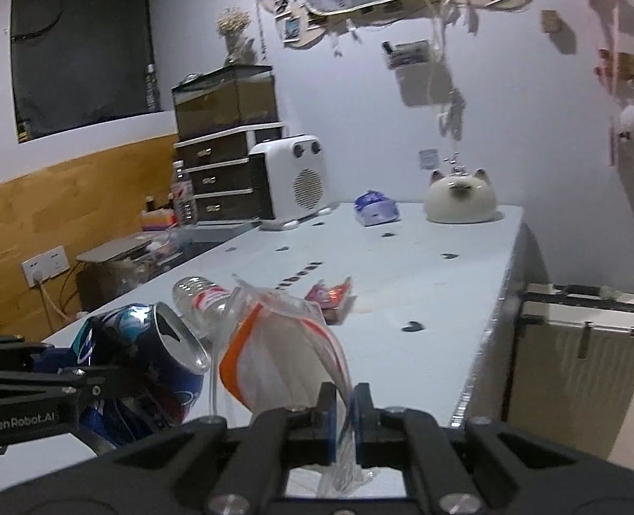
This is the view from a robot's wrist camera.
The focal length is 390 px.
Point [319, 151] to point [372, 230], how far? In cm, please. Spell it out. Thirty-two centimetres.
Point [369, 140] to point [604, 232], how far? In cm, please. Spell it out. Seventy-one centimetres.
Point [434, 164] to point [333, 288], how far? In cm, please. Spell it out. Sixty-five centimetres.
